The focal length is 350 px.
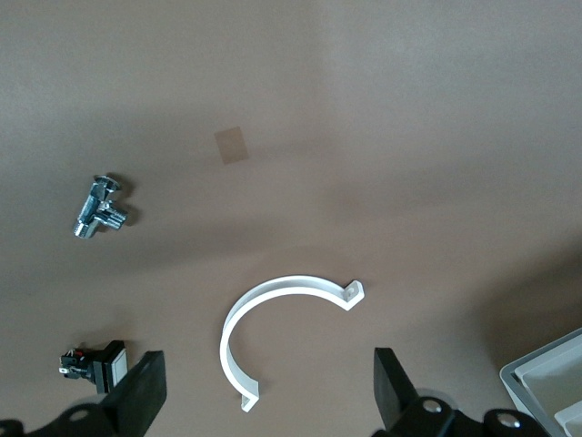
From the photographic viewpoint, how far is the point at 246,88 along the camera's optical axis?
0.302 metres

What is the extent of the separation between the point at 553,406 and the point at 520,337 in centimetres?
7.7

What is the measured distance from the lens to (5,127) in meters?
0.293

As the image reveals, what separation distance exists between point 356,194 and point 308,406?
0.278 metres

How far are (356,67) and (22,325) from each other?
41.4 centimetres

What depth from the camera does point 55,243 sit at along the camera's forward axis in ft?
1.091

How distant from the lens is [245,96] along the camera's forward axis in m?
0.304

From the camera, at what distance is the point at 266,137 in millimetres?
318

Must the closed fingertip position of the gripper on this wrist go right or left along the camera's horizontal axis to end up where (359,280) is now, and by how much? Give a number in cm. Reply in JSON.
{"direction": "right", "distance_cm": 8.1}

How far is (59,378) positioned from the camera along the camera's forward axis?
0.386 meters

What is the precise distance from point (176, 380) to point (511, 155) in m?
0.434

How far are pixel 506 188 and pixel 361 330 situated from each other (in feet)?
0.716

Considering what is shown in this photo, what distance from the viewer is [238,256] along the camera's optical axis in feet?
1.169

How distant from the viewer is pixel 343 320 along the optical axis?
1.306 ft

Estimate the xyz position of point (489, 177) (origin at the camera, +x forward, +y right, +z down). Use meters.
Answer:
(0.354, 0.198, -0.045)

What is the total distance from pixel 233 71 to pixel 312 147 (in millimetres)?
94

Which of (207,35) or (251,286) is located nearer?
(207,35)

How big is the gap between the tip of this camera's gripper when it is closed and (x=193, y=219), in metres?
0.205

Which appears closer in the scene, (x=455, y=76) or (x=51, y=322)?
(x=455, y=76)

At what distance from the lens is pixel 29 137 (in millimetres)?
297

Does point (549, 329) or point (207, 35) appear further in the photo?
point (549, 329)

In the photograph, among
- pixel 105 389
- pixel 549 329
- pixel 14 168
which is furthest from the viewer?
pixel 549 329

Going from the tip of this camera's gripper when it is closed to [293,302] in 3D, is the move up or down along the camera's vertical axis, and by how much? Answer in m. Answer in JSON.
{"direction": "down", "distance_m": 0.025}

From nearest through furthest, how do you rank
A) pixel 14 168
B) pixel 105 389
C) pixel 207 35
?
pixel 207 35, pixel 14 168, pixel 105 389

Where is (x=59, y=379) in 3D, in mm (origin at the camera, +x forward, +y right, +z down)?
(387, -259, 173)

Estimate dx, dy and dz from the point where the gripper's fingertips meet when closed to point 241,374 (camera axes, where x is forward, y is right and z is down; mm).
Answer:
(237, -50, 112)

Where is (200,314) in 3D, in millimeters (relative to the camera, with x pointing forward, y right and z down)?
(376, -100, 98)
